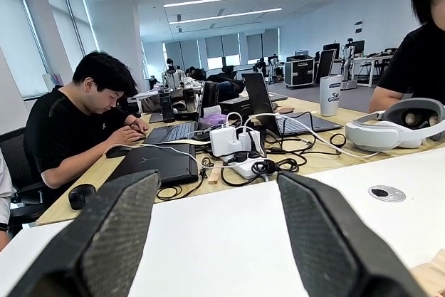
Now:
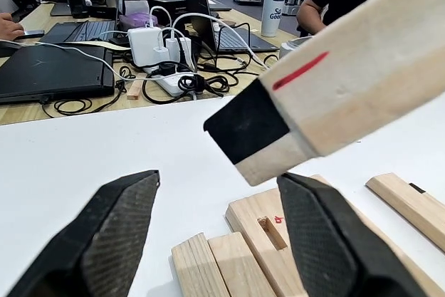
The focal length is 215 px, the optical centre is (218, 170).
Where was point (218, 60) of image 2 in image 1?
[283, 142]
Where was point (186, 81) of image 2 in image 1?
[258, 166]
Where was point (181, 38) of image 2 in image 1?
[251, 132]
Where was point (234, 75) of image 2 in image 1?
[301, 155]
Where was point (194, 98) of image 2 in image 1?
[266, 179]
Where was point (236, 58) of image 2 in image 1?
[300, 139]
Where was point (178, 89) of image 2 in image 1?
[251, 172]
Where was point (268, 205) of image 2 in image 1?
hidden
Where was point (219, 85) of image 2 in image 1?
[289, 166]
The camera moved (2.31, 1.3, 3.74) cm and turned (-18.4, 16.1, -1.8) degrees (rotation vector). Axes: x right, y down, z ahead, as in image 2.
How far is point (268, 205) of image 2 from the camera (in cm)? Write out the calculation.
Same point in image 1: hidden, so can't triangulate
Depth by eye ~ 24.6 cm
